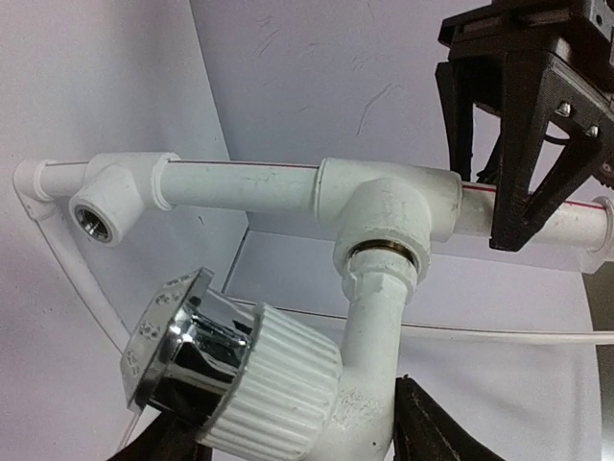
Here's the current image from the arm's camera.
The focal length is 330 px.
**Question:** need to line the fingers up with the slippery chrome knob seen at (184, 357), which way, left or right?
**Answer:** left

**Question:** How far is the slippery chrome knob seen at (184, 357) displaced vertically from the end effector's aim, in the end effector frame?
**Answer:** 0.034 meters up

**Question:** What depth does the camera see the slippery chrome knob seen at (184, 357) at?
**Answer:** 0.066 meters

